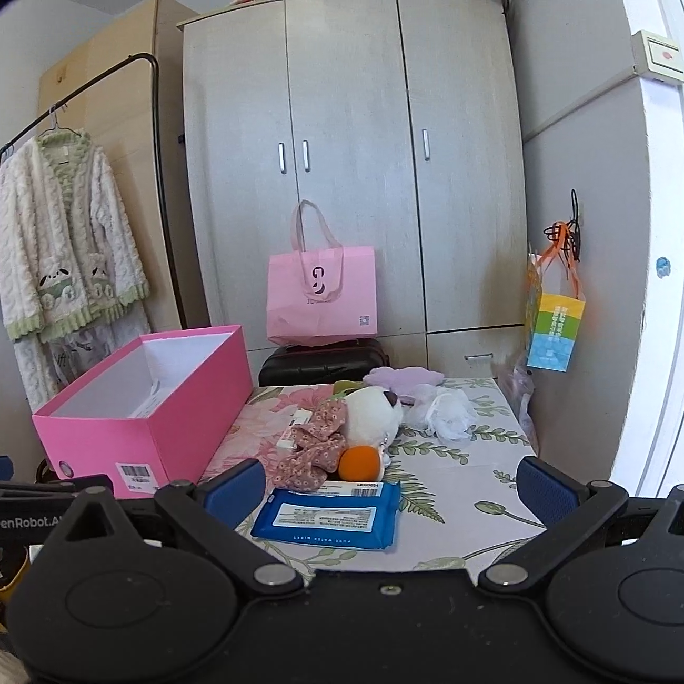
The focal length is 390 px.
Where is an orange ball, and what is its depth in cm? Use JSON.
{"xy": [358, 461], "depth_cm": 36.8}
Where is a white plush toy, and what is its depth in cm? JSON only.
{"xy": [376, 412], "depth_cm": 40.6}
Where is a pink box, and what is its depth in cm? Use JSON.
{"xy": [98, 421], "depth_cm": 31.1}
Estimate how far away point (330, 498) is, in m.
0.345
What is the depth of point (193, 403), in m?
0.404
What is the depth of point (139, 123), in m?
0.976
